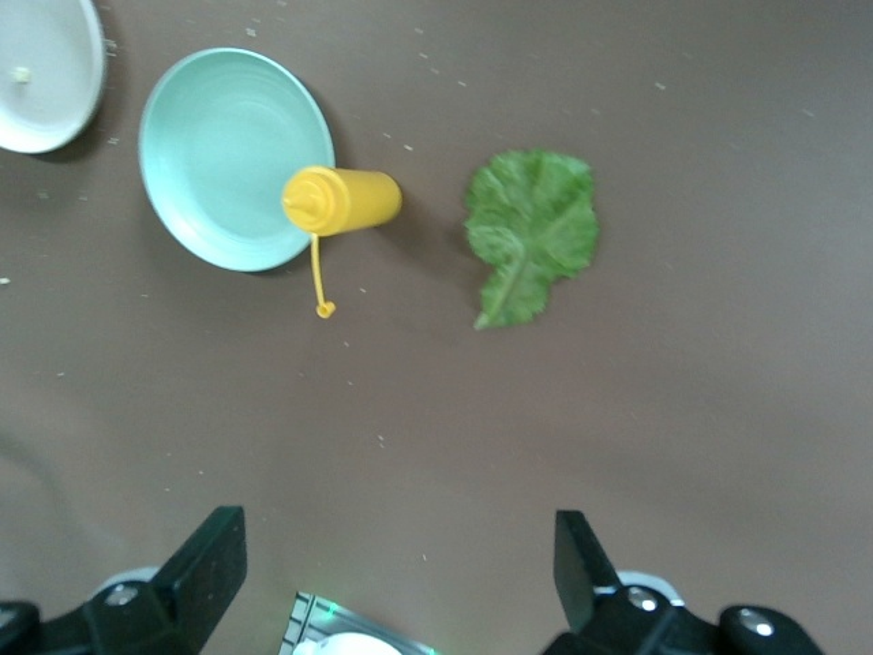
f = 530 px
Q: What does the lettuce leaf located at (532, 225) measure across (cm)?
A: It's about 11.2 cm across.
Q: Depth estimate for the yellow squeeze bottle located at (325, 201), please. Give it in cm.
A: It's roughly 34.9 cm from the lens.
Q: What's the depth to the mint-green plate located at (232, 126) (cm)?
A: Close to 50.0 cm.
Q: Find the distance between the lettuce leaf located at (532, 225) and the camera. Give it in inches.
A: The lettuce leaf located at (532, 225) sits about 18.3 in away.
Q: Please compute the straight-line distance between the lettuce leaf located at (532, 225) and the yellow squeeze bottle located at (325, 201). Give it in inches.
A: Roughly 7.7 in.
